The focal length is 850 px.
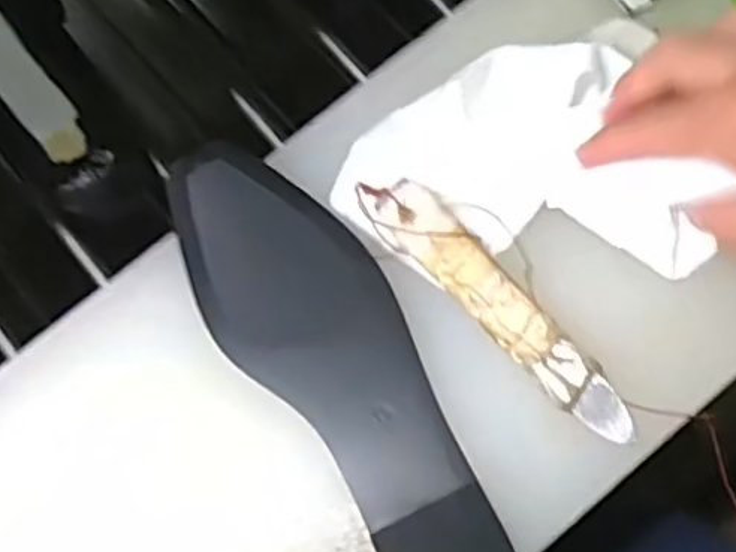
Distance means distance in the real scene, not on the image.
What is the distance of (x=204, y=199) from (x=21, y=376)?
0.404ft

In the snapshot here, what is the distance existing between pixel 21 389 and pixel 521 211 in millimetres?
258

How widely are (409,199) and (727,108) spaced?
0.155 metres

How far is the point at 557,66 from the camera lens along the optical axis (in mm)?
427

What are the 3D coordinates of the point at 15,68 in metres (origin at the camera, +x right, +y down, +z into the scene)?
(-0.185, -0.108, 0.500)

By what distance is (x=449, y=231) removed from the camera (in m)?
0.410

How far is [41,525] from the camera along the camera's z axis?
0.431 meters

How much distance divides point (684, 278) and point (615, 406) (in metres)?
0.076

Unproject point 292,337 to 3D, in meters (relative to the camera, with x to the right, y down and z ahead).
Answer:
(-0.035, 0.032, 0.418)

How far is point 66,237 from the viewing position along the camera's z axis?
518 millimetres

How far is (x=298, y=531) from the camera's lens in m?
0.387

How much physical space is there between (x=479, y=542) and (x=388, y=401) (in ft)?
0.259

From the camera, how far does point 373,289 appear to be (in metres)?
0.420

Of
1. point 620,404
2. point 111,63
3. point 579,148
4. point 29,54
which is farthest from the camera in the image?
point 111,63

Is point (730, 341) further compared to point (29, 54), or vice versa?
point (29, 54)

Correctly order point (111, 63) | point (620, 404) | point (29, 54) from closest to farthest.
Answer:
point (620, 404) → point (29, 54) → point (111, 63)

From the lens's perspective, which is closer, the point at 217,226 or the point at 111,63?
the point at 217,226

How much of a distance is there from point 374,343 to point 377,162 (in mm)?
90

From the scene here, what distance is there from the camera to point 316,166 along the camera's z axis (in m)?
0.447

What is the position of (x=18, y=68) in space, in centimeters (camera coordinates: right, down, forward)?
(-18.3, -10.8, 49.9)

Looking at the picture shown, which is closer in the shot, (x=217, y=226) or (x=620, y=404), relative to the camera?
(x=620, y=404)

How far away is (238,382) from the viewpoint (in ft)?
1.354

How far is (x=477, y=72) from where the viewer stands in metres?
0.431
